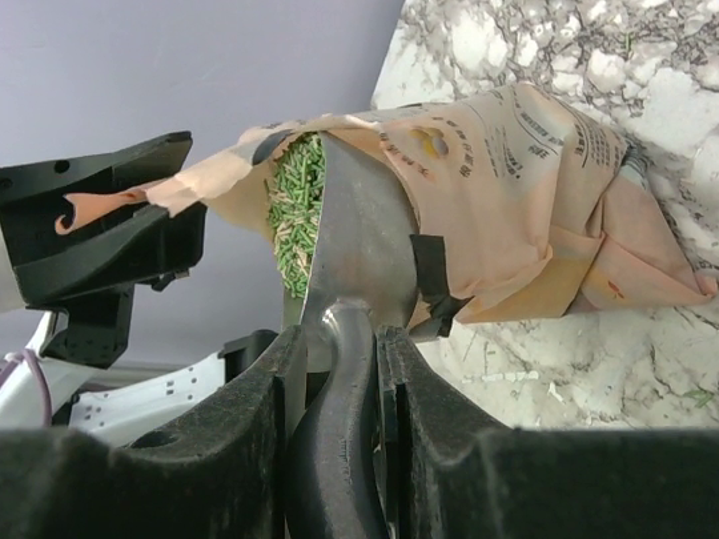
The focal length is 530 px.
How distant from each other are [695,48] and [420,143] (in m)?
0.20

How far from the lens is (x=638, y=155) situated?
305mm

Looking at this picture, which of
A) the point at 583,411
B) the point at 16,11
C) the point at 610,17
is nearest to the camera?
the point at 583,411

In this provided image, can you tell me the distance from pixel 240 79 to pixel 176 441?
0.68 m

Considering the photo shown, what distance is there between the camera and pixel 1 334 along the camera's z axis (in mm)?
787

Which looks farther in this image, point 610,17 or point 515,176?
point 610,17

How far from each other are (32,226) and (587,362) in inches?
13.22

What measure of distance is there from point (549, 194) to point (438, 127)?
6.6 cm

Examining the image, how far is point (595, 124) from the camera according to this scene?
0.894ft

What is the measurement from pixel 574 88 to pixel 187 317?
0.69 m

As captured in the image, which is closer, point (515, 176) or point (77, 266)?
point (515, 176)

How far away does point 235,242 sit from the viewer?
81.6cm

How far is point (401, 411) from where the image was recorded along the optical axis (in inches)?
3.51

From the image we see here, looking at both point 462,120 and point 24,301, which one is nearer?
point 462,120

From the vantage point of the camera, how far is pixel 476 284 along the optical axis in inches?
7.99

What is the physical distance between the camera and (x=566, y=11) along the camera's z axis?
38.1 centimetres

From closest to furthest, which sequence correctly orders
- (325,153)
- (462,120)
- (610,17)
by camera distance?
1. (325,153)
2. (462,120)
3. (610,17)

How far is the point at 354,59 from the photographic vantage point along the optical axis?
0.70 meters

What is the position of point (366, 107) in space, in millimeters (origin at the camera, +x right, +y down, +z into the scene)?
(10, -230, 743)

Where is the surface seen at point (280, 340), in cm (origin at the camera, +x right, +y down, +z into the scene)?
(-1.9, 1.7, 12.8)

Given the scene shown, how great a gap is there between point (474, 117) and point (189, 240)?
7.27 inches

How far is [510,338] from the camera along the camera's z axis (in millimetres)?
391

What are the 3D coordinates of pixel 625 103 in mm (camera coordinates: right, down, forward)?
(166, -104, 322)
